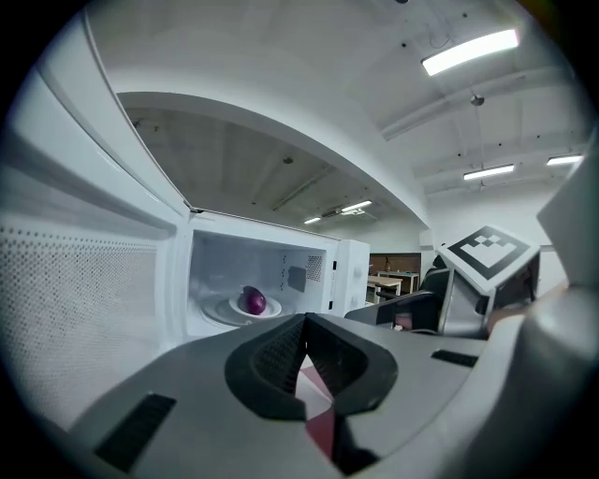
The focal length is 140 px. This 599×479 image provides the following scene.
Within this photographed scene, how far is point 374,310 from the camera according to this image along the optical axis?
123 millimetres

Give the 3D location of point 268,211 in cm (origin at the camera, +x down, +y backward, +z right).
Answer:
(-113.8, -528.6, -128.7)

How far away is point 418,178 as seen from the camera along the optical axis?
2.931 meters

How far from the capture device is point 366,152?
1786 mm

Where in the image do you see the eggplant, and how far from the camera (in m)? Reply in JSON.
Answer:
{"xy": [254, 302], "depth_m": 0.282}

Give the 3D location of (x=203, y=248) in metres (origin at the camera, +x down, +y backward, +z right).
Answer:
(0.022, -0.390, -0.306)

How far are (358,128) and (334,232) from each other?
4370 mm

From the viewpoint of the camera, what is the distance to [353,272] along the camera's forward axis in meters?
0.339

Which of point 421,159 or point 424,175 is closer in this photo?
point 421,159

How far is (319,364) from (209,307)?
1.036 ft

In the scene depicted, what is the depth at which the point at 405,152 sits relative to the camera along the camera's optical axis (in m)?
2.407

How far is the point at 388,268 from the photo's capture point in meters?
4.194

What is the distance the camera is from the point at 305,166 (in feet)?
9.975

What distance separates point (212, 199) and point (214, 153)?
6.478 ft

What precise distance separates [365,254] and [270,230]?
0.265m

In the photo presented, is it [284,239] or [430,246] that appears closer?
[284,239]

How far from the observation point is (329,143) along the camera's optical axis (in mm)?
1390

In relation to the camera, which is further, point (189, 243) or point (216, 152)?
point (216, 152)
